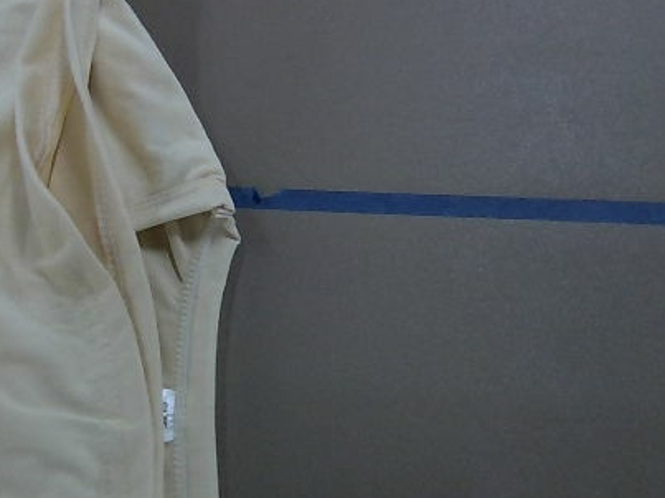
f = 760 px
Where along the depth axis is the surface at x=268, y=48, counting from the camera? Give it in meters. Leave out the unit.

0.359

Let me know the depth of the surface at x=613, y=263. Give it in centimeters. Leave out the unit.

30.5

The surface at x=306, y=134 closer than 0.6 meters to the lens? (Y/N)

Y.

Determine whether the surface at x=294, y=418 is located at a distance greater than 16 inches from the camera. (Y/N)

N.

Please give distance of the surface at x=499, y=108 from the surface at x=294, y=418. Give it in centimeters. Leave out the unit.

16.1

